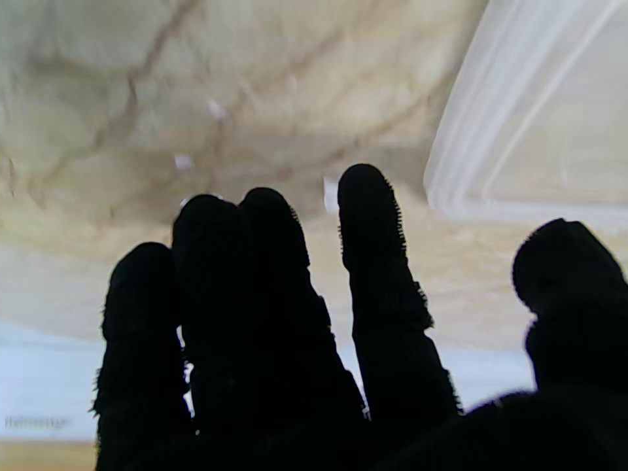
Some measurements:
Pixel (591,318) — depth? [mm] 65 mm
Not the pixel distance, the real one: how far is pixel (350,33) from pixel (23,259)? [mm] 278 mm
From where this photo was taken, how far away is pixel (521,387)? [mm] 500 mm
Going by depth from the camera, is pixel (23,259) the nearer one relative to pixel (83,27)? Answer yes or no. No
